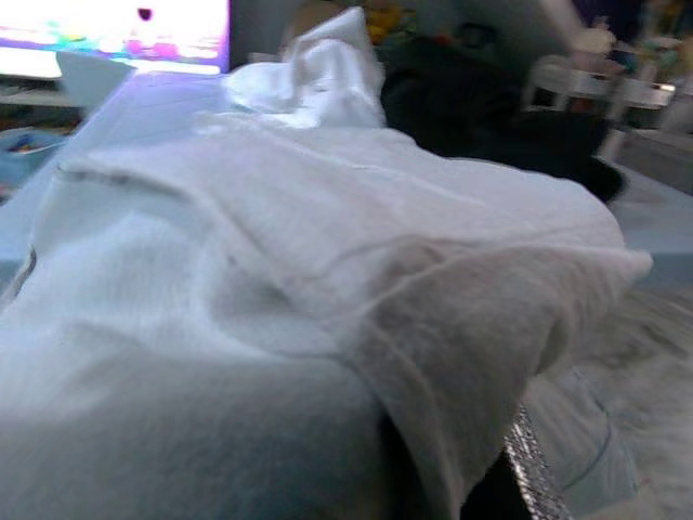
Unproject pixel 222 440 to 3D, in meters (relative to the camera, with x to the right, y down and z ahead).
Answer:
(-0.017, 0.025, 0.059)

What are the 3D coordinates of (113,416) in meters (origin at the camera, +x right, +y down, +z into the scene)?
(-0.035, 0.024, 0.065)

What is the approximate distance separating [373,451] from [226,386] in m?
0.023

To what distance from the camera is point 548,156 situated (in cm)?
40.7

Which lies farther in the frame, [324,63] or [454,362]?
[324,63]

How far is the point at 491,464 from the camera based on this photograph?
6.7 centimetres

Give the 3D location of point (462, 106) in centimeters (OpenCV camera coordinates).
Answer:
(11.5, -14.7, 43.3)

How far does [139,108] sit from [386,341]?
1.830 ft

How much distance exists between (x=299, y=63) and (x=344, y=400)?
0.558 metres

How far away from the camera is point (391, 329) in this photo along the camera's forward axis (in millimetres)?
71

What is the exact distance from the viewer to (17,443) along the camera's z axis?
0.065 m

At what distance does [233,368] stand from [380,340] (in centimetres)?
2.4

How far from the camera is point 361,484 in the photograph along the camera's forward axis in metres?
0.060

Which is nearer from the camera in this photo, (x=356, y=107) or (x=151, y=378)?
(x=151, y=378)

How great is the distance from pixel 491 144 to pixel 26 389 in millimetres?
406

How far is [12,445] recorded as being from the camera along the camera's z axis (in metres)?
0.065

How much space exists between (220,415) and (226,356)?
14 mm

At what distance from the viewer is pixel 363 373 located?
0.220 ft

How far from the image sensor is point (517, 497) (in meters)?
0.070

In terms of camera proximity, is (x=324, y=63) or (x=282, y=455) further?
(x=324, y=63)

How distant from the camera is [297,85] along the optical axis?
545mm
